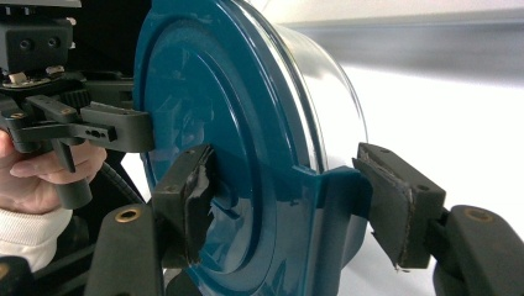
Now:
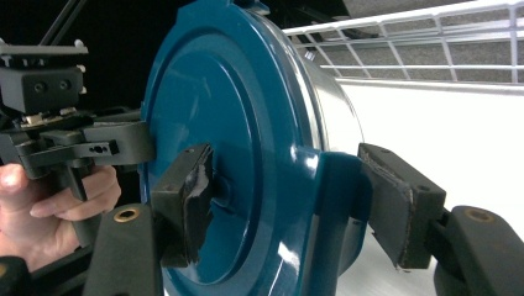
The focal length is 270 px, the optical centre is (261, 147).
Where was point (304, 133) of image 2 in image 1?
moved
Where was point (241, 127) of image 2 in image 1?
moved
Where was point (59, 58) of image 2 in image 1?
moved
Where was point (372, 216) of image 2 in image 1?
on the gripper
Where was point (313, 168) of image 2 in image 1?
moved
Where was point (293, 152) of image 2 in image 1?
moved
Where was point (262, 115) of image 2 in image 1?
moved
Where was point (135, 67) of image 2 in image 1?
out of view
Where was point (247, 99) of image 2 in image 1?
moved
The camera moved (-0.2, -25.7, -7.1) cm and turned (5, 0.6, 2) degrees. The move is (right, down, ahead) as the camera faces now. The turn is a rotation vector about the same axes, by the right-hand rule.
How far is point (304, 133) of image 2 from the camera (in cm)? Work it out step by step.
Same point in image 1: it moved, so can't triangulate
Depth by eye ≈ 7.3 cm
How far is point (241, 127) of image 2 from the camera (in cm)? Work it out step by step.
Same point in image 1: it moved, so can't triangulate
Depth by eye ≈ 9.1 cm
